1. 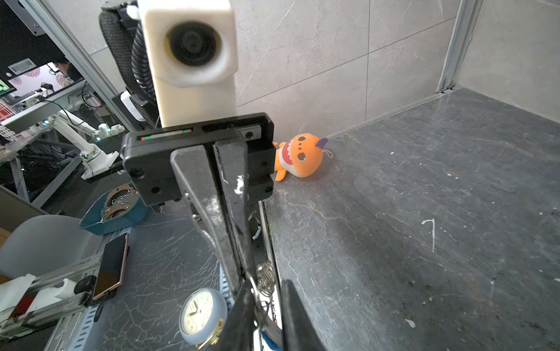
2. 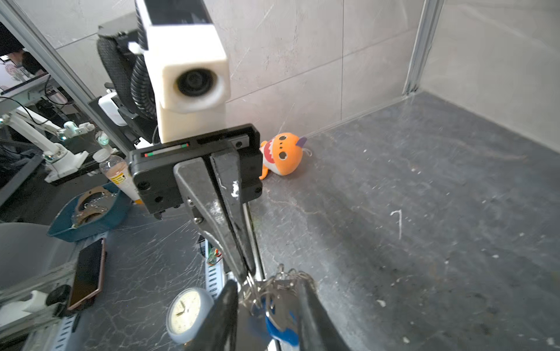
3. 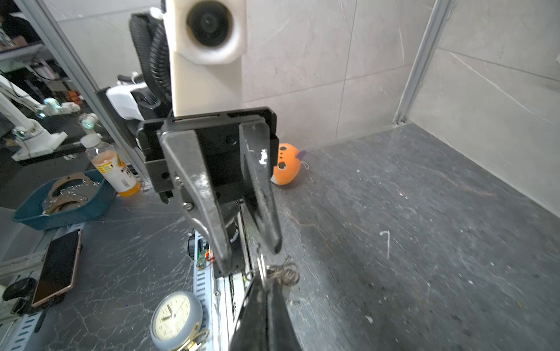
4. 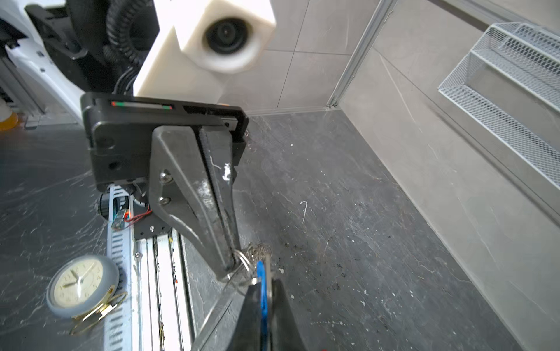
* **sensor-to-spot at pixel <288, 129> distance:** 28 in
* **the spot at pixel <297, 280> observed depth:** 17 in
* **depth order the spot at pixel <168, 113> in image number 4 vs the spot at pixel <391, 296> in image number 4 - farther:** the spot at pixel <391, 296> in image number 4
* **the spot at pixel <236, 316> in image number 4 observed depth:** 15 in
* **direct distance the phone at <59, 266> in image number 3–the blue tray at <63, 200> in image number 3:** 10 in
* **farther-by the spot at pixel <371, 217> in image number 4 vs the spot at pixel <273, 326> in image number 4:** 20 in
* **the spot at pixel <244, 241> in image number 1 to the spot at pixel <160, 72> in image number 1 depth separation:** 1 in
